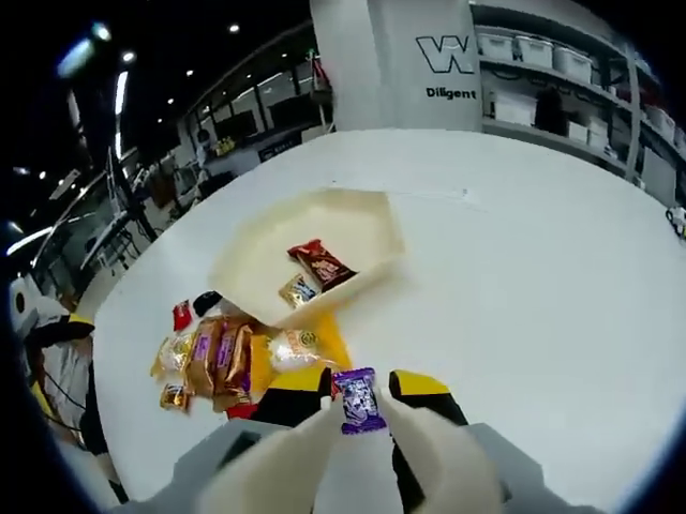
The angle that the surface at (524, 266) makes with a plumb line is 90°.
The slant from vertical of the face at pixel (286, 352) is 78°.
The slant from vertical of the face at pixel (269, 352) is 79°.
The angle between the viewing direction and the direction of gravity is 51°.
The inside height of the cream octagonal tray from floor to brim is 27 mm.
